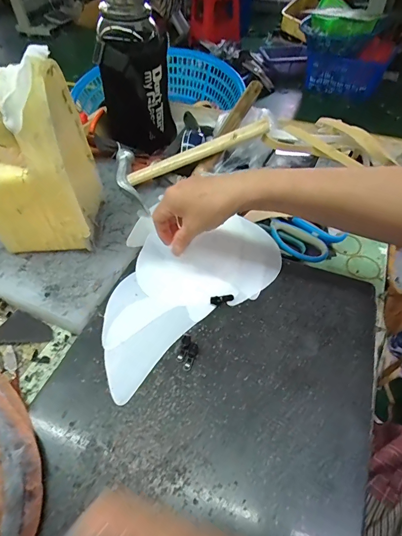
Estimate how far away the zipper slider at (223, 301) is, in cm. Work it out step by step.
Edge pixels: (210, 301), (234, 298)
Real size across the line of sight ≈ 2.9 cm
Size in pixels = √((234 - 210)² + (301 - 298)²) = 24 px
Focal length ≈ 340 px
Distance from the camera = focal length · real size / size in pixels = 340 · 2.9 / 24 = 41.1 cm
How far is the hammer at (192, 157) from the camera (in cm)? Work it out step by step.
Edge pixels: (141, 207), (267, 119)
Real size across the line of sight ≈ 23.0 cm
Size in pixels = √((267 - 141)² + (207 - 119)²) = 154 px
Distance from the camera = focal length · real size / size in pixels = 340 · 23.0 / 154 = 50.8 cm
